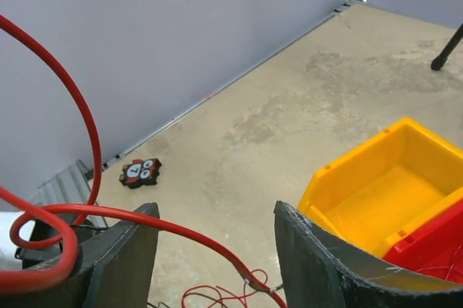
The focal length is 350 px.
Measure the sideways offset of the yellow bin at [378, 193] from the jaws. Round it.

That's 21 centimeters right.

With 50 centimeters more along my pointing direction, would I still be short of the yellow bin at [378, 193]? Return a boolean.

False

